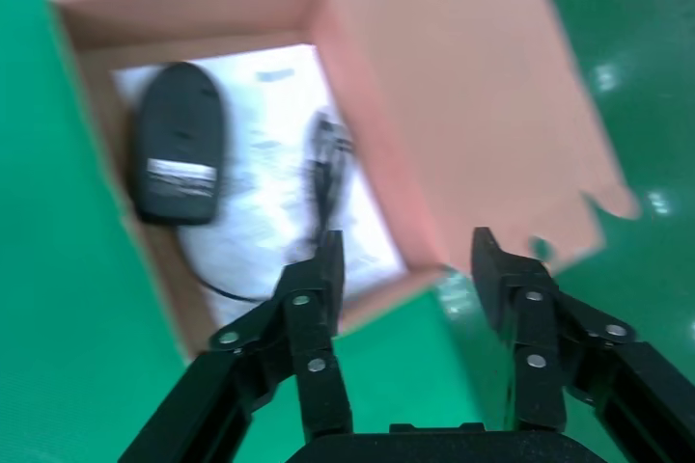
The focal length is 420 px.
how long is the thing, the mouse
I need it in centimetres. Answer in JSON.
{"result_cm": 11.8}

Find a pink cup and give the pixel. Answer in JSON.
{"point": null}

